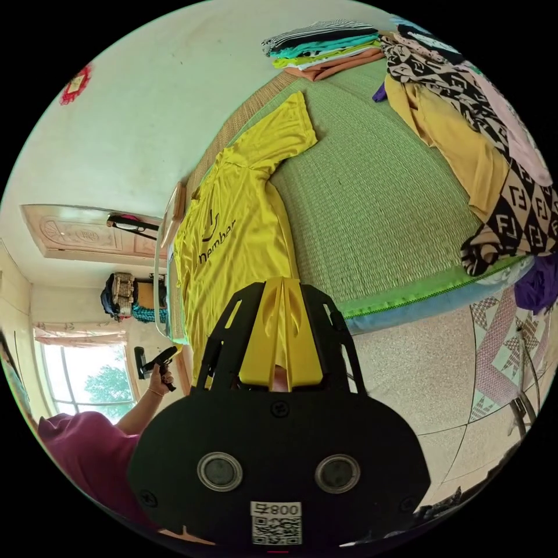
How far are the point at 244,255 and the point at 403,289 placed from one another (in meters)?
0.318

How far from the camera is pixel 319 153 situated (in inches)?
9.82

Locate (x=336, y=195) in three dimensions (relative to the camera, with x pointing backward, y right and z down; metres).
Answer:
(-0.229, 0.087, -0.140)

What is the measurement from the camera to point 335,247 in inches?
9.00

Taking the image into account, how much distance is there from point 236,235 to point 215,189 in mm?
311

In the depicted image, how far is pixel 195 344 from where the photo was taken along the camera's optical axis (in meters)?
0.539

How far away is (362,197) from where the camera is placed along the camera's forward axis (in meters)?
0.199

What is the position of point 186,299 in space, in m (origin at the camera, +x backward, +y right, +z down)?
(-0.631, -0.413, 0.067)

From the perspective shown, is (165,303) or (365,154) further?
(165,303)

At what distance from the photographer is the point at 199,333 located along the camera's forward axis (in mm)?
512

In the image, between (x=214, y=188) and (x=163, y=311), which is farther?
(x=163, y=311)

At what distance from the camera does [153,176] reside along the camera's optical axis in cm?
74.5

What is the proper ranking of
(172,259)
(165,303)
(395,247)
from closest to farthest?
(395,247)
(172,259)
(165,303)

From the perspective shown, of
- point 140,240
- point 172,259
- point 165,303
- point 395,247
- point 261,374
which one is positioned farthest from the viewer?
point 165,303

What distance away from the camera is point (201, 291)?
50.9cm

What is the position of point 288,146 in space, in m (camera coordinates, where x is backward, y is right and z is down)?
(-0.294, 0.014, -0.311)

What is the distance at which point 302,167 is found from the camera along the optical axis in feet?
0.909

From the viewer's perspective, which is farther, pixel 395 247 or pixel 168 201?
pixel 168 201

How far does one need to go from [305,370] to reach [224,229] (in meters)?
0.483

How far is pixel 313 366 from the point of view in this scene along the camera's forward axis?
0.064 metres

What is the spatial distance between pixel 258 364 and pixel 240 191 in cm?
47.0

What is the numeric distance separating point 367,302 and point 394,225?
0.344ft

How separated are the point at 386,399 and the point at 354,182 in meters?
0.870
